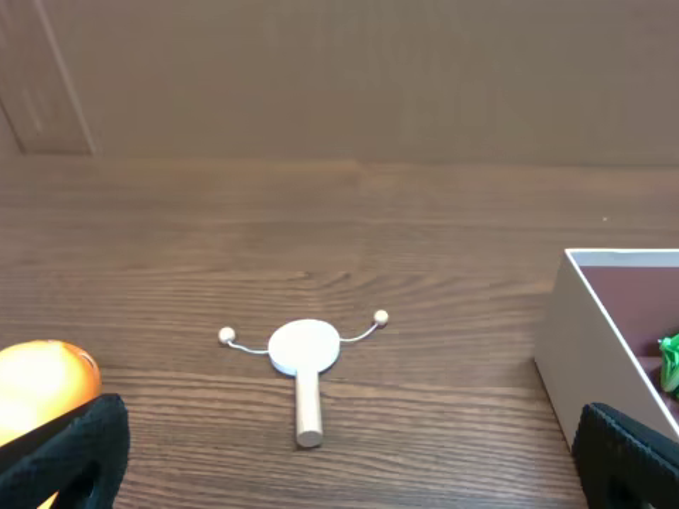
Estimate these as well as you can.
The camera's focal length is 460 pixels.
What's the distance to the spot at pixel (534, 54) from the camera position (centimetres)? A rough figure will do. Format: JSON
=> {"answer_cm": 52}
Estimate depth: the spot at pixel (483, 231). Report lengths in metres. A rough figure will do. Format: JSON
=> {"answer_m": 0.46}
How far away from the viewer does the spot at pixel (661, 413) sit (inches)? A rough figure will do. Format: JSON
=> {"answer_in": 7}
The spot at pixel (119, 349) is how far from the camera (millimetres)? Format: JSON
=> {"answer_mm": 339}
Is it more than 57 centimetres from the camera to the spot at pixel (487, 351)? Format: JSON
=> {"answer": false}
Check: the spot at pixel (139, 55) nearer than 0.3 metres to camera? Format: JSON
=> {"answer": false}
